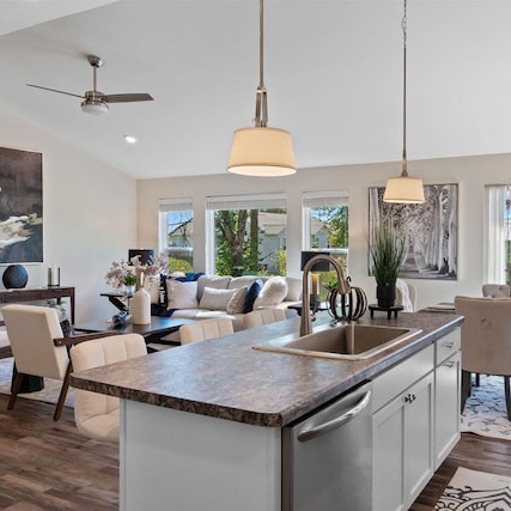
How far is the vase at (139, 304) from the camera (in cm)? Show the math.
Endpoints: (141, 287), (140, 325)
Physical size ≈ 36.5 cm
Apparent size = √((141 − 140)² + (325 − 287)²) = 38 px
Focal length ≈ 510 px
Depth = focal length × physical size / apparent size = 510 × 36.5 / 38 = 489.9 cm
